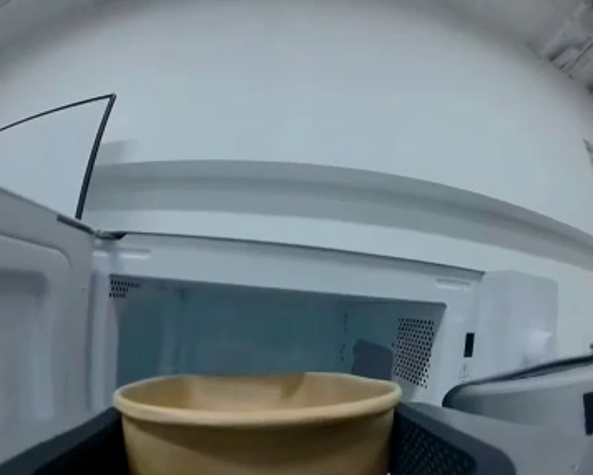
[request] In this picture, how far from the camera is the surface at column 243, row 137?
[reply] 0.994 m
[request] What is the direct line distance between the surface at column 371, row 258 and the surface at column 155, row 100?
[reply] 1.280 m
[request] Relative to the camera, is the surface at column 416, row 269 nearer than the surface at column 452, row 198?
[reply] yes
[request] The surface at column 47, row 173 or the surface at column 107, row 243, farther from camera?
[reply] the surface at column 47, row 173
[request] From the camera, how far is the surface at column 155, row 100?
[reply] 1.031 m
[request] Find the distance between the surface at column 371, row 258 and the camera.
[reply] 0.201 m
